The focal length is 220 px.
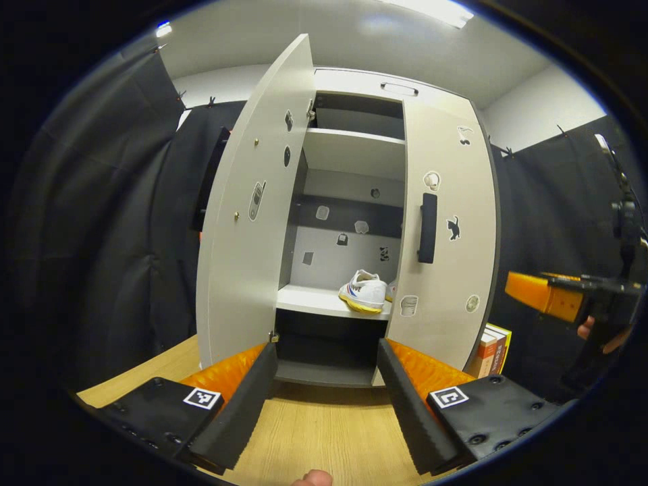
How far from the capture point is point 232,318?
0.221 m

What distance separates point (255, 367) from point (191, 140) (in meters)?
1.189

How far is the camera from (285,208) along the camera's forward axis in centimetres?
41.5

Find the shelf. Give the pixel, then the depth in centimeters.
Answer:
(308, 301), 48.1 centimeters

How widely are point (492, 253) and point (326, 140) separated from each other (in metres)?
0.513

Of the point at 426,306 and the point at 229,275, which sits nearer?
the point at 229,275

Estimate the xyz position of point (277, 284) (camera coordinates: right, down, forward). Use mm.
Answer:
(-96, 97, 431)

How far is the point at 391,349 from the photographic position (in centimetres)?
12.3

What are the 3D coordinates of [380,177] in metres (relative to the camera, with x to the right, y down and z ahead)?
(0.198, -0.262, 0.713)

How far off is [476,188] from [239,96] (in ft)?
4.194

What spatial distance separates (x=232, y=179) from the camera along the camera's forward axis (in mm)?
187

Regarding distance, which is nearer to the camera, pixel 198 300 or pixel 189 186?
pixel 198 300

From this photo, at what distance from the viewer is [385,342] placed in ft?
0.448

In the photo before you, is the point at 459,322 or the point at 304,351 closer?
the point at 459,322

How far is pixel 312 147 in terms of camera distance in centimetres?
55.7

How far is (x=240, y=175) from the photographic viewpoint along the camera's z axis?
7.92 inches

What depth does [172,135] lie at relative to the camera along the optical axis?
0.771m

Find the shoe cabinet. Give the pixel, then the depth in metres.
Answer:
(361,88), 0.454 metres

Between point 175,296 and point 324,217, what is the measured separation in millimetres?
813
